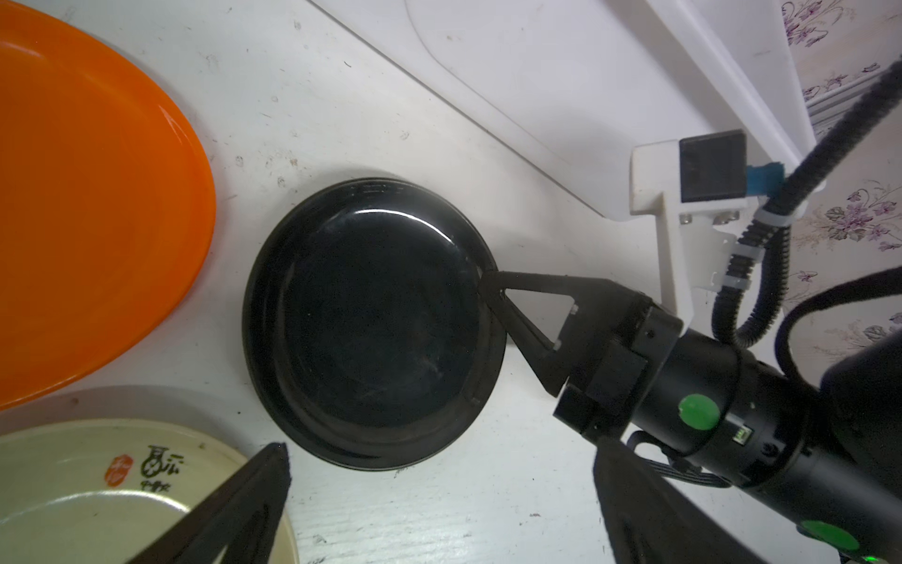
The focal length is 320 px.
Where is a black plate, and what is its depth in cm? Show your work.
Position in the image: (370, 322)
Endpoints: (244, 344), (487, 306)
Size in pixels = √((487 − 244)² + (344 − 306)²) = 246 px
Actual size ≈ 14.0 cm
Distance = focal length × actual size ÷ size in pixels = 320 × 14.0 ÷ 246 = 18.2 cm
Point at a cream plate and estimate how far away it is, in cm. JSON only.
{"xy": [73, 493], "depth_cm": 11.1}
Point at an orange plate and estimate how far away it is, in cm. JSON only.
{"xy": [88, 205], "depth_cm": 13.2}
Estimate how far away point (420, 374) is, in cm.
19.2
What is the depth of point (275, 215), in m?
0.175
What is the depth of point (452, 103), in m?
0.248
